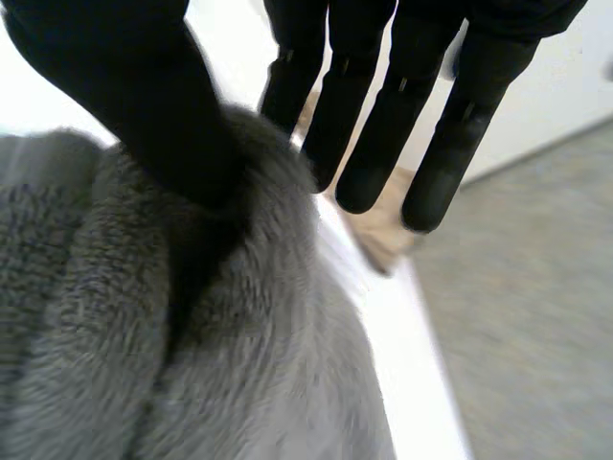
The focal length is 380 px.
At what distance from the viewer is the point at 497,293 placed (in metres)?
0.71

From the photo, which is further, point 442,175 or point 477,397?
point 477,397

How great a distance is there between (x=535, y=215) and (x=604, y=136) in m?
0.22

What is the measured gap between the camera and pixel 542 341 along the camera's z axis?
24.76 inches

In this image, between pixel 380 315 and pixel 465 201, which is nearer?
pixel 380 315

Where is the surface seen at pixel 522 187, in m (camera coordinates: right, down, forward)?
(0.471, -0.085, 0.805)

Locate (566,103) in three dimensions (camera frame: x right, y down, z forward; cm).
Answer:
(53.7, -25.1, 76.2)

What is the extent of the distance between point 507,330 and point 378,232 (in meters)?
0.35

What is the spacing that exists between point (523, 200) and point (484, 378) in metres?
0.38

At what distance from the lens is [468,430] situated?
618 mm

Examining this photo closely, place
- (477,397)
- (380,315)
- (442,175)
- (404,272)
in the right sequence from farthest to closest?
1. (404,272)
2. (477,397)
3. (380,315)
4. (442,175)

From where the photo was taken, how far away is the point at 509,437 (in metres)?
0.58

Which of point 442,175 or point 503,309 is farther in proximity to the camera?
point 503,309

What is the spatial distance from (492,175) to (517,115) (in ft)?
0.47

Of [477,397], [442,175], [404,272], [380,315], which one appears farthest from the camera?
[404,272]

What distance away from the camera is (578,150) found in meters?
0.78

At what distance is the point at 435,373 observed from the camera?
618mm

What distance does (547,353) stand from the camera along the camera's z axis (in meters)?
0.62

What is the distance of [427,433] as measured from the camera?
44.6cm

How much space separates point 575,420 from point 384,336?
1.163 ft

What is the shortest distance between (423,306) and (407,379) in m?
0.34

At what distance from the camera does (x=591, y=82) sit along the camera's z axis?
73.0 centimetres

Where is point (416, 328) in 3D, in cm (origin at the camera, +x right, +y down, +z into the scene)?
(19.1, 17.1, 63.7)
